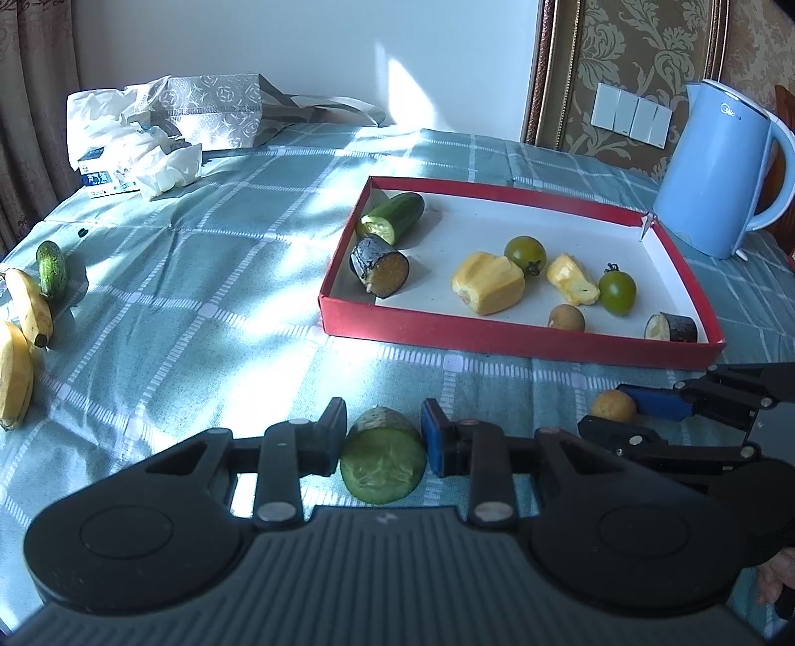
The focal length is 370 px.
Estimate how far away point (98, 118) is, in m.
0.38
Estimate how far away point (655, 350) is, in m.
0.21
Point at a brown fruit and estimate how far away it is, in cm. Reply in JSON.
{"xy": [611, 404], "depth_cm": 18.3}
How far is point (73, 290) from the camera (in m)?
0.28
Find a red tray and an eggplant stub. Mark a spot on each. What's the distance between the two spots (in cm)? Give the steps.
Red tray: at (465, 218), depth: about 35.5 cm
Eggplant stub: at (379, 265), depth: about 25.2 cm
Gap across the image: about 10.4 cm
Depth gap = 35.5 - 25.2 = 10.3 cm
Total distance = sqrt(gap across the image^2 + depth gap^2) = sqrt(10.4^2 + 10.3^2) = 14.6 cm
